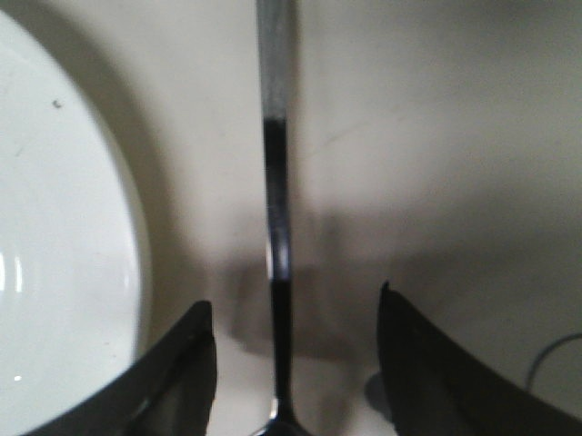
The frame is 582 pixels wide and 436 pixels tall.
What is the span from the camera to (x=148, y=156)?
13.5 centimetres

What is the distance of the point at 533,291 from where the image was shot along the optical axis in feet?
0.383

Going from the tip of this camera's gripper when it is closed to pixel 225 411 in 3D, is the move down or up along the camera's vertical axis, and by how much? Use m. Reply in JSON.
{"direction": "down", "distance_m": 0.031}

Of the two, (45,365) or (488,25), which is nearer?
(488,25)

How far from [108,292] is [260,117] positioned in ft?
0.241

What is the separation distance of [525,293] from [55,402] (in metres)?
0.150

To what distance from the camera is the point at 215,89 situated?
5.02 inches

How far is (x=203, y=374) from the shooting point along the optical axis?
0.097m

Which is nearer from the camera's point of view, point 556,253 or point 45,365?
point 556,253

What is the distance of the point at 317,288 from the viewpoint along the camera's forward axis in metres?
0.129

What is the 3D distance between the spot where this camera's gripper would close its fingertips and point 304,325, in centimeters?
1.5

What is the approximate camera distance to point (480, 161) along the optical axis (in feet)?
0.382

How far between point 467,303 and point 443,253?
15 mm

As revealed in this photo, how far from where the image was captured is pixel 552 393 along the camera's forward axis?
11.8 centimetres

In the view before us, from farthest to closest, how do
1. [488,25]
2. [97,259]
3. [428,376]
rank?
[97,259], [488,25], [428,376]

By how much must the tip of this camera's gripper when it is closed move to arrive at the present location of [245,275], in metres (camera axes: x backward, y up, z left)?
(-0.015, 0.012, 0.016)

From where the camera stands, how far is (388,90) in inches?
4.73

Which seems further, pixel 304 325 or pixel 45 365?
pixel 45 365

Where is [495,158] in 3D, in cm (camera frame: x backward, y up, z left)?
(-11.6, 1.3, -5.3)

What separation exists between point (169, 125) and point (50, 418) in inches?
4.21

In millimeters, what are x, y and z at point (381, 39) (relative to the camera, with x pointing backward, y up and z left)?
(-119, 45, -25)

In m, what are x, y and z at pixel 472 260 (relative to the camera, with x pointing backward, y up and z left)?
(-0.119, -0.014, -0.049)

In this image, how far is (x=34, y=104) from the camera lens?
14.2cm

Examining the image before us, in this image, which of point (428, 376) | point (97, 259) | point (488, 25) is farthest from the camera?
point (97, 259)

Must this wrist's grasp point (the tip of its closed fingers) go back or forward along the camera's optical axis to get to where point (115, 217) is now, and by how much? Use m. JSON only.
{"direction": "forward", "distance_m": 0.023}

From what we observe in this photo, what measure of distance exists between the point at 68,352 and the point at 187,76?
3.84 inches

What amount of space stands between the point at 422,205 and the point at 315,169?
3.1cm
